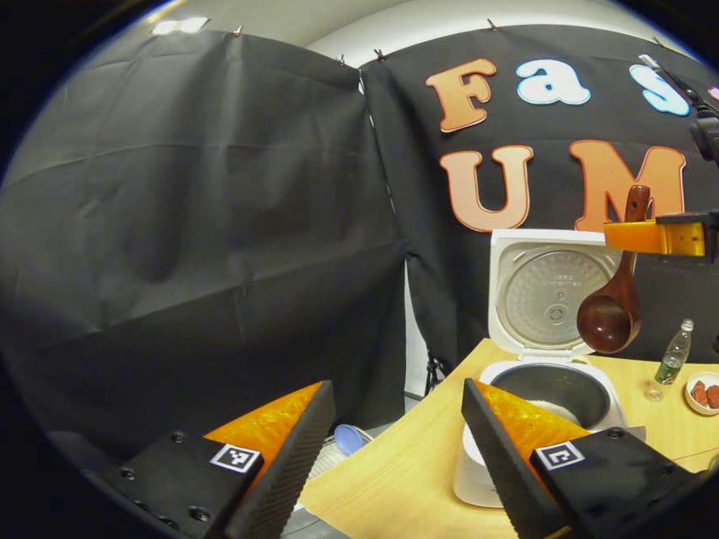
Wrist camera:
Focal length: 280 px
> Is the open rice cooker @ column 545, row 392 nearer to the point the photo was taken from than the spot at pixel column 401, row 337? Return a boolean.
True
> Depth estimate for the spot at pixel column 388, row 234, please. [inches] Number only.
39.5
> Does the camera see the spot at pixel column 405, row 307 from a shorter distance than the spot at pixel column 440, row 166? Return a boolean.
False
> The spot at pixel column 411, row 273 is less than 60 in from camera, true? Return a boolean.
True
